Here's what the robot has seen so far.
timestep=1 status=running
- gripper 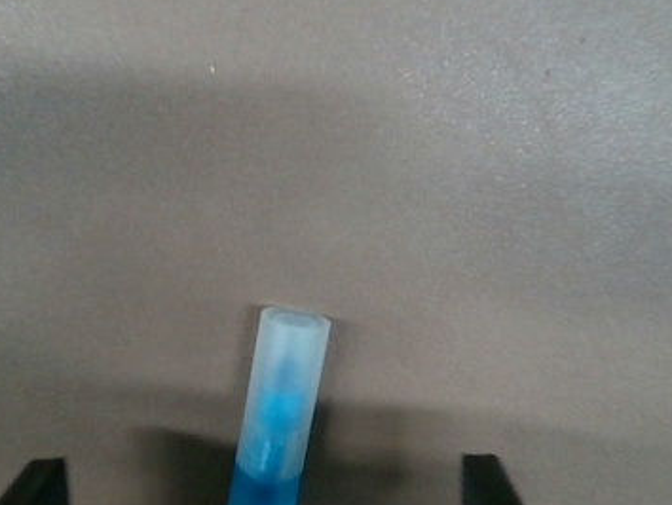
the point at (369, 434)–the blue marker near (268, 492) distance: 26 mm
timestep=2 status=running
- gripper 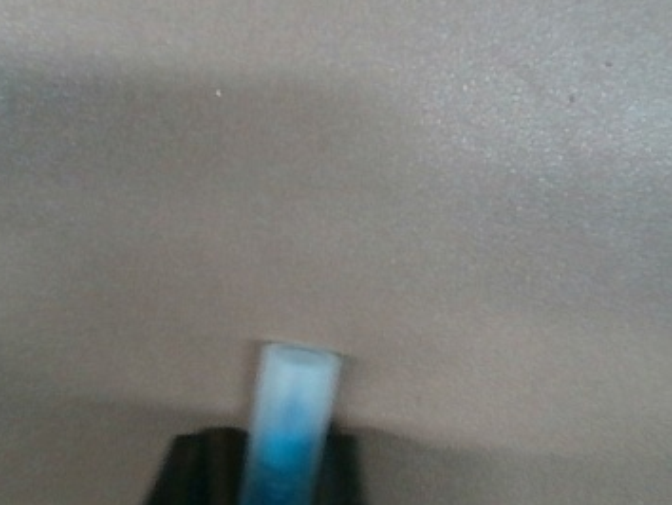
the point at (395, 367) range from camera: 158 mm
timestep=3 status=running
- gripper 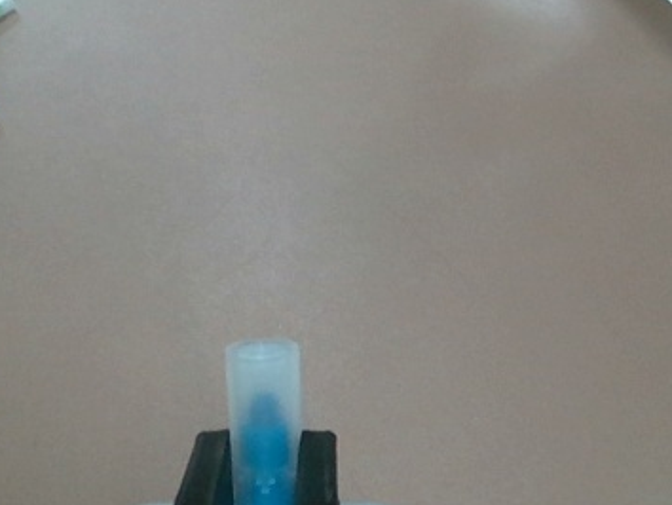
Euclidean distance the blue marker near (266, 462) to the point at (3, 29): 530 mm
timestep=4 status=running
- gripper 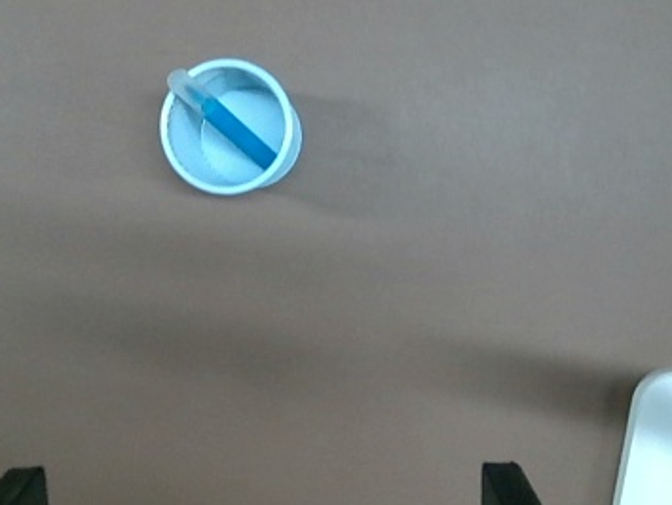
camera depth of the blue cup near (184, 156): 517 mm
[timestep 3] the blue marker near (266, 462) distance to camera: 152 mm
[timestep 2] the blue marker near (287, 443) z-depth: 148 mm
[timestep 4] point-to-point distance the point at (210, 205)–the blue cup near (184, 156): 75 mm
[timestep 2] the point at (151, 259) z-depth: 152 mm
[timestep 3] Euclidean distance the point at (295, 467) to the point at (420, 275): 237 mm
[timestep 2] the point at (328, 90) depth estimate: 147 mm
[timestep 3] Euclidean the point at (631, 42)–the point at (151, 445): 406 mm
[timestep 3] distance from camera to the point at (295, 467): 153 mm
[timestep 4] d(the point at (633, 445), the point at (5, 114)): 562 mm
